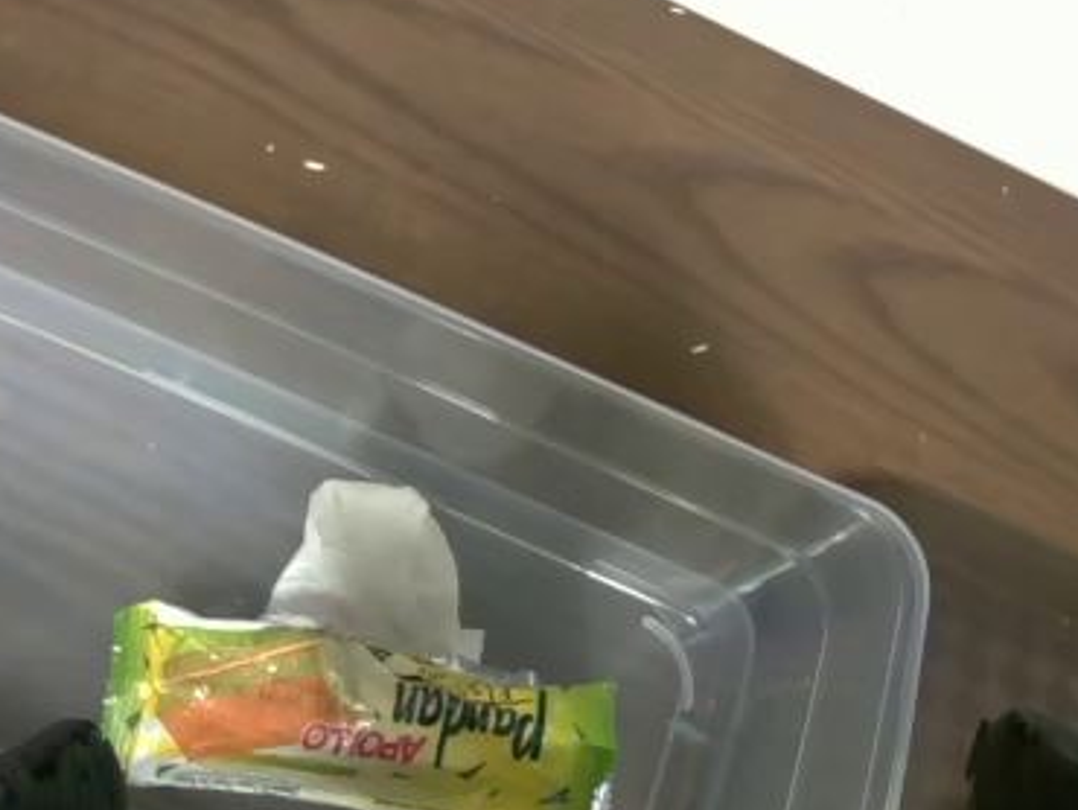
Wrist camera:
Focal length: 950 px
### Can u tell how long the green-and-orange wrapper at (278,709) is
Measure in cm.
13.0 centimeters

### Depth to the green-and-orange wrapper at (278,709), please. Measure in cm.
24.3 centimeters

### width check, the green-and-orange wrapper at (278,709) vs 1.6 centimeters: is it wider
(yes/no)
yes

